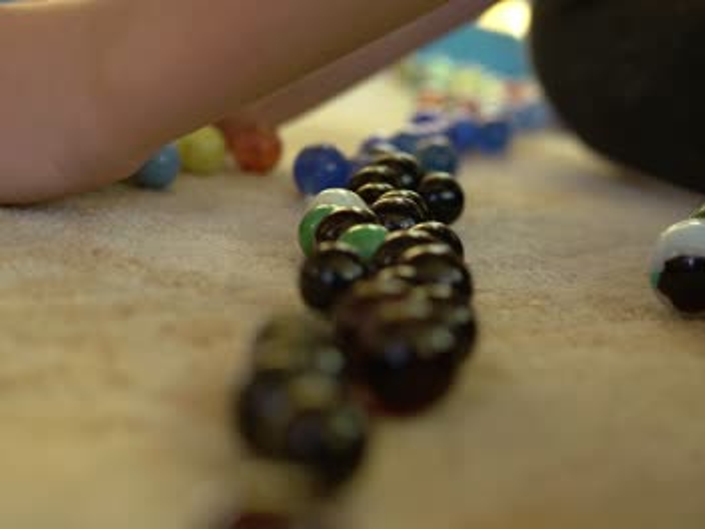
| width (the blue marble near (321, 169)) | 1.4 centimetres |
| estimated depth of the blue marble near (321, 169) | 41.7 centimetres |
